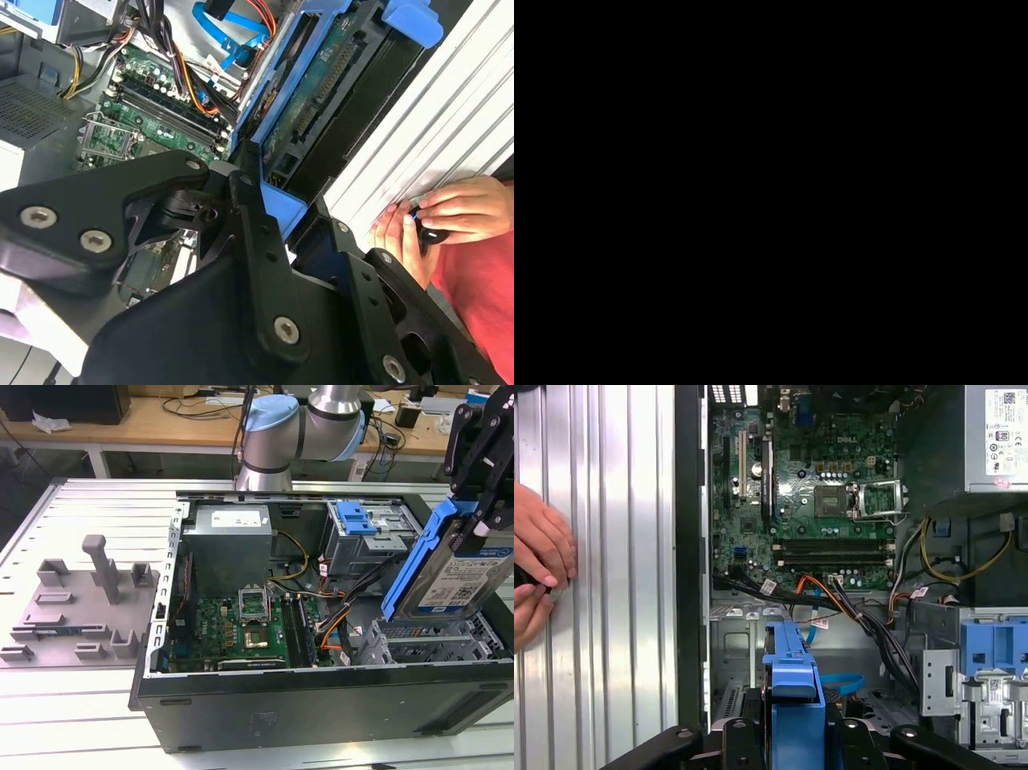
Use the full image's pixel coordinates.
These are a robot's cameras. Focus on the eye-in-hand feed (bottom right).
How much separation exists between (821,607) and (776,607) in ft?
0.175

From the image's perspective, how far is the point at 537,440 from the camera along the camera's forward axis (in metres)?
0.440

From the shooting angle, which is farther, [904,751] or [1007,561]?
[1007,561]

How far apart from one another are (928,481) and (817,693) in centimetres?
31.3

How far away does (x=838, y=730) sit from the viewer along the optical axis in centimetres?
10.9

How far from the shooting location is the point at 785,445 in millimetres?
425

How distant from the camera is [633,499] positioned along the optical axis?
0.443 metres

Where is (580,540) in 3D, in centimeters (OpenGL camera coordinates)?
(-26.3, 5.6, -44.3)

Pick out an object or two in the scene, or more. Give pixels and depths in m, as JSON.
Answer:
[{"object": "blue carrier", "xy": [791, 678], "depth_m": 0.130}]

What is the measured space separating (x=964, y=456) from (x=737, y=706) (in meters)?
0.346

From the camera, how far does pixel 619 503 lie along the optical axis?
0.443 meters

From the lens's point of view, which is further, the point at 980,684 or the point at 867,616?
the point at 867,616

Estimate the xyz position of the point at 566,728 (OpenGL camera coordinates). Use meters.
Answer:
(-0.286, -0.209, -0.445)

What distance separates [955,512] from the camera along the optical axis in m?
0.377

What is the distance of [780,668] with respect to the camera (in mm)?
135

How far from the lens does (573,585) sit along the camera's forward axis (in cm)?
44.5

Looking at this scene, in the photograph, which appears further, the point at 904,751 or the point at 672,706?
the point at 672,706

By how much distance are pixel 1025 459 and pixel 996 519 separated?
0.360 feet
